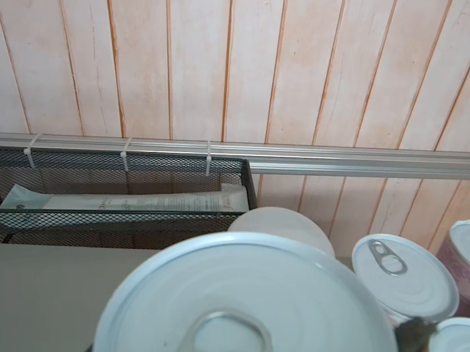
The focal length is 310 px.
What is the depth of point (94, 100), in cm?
40.2
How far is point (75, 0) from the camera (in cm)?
34.6
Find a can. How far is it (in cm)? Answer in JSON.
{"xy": [259, 349], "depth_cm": 7.7}
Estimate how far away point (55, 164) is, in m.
0.39
